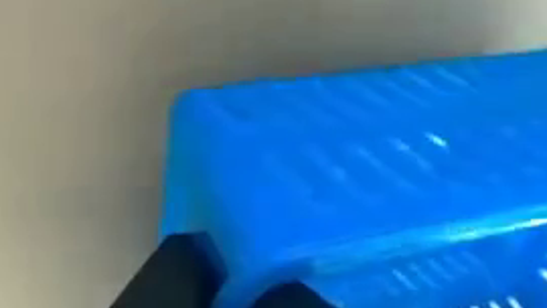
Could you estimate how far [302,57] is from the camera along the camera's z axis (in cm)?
15.5

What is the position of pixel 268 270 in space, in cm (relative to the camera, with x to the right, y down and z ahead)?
(-0.1, 1.4, 8.3)

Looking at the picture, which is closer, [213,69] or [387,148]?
[387,148]

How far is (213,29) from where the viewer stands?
142 millimetres

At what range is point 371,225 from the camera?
0.299 feet

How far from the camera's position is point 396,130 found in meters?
0.12

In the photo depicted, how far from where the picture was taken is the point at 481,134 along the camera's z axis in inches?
4.63

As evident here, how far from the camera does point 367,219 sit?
0.304ft

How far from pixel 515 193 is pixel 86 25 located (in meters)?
0.08

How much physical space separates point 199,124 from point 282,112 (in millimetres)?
16

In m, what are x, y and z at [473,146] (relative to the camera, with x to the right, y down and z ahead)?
(0.031, -0.001, 0.114)

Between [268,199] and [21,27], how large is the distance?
6.4cm

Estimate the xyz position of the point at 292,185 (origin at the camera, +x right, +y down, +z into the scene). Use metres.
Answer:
(0.002, 0.005, 0.099)

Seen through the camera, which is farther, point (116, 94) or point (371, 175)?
point (116, 94)

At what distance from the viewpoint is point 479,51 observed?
0.582 ft

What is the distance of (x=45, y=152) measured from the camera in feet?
0.45

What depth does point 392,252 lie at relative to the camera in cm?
9.1

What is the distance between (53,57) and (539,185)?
0.295ft
